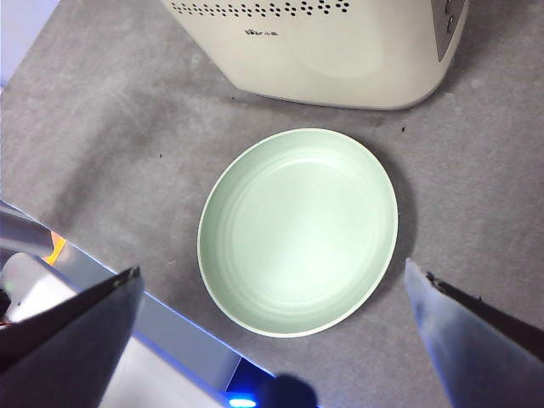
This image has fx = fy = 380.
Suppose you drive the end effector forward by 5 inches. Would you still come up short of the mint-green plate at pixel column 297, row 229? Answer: yes
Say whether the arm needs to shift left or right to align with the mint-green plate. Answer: Right, I think.
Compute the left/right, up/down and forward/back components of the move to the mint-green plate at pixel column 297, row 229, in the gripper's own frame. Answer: Go 0.8 inches right, 3.4 inches down and 8.9 inches forward.
